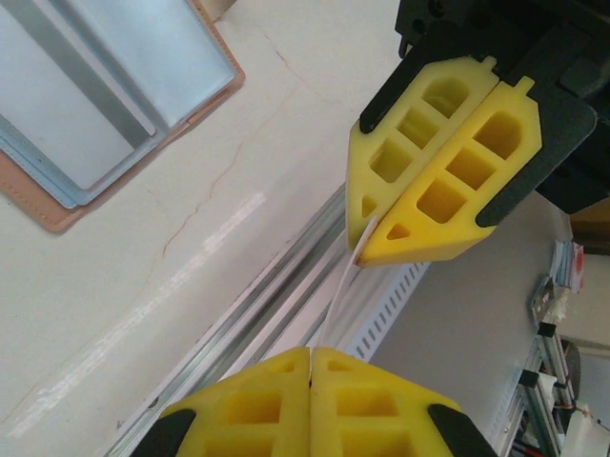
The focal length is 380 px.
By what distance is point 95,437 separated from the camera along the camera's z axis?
216 mm

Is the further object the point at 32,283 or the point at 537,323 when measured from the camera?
the point at 537,323

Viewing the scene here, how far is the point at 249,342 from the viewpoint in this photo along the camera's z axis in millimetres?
281

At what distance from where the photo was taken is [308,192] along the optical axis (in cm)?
31.2

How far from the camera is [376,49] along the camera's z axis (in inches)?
14.11

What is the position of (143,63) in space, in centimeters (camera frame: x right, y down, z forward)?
(-9.3, -9.4, 21.2)

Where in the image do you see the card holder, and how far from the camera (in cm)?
(104, 105), 19.9 cm

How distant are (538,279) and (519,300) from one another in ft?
0.303

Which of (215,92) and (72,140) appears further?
(215,92)

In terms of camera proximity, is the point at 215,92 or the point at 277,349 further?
the point at 277,349

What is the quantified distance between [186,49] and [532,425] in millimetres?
858

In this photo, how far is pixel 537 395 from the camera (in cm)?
64.6

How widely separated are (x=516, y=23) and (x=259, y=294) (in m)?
0.230

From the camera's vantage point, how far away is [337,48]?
325 mm

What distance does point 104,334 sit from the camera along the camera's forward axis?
0.216 metres

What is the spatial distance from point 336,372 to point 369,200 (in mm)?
54

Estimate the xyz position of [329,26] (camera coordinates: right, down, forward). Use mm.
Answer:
(20, -172, 317)

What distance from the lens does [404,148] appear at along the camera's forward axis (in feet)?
0.357
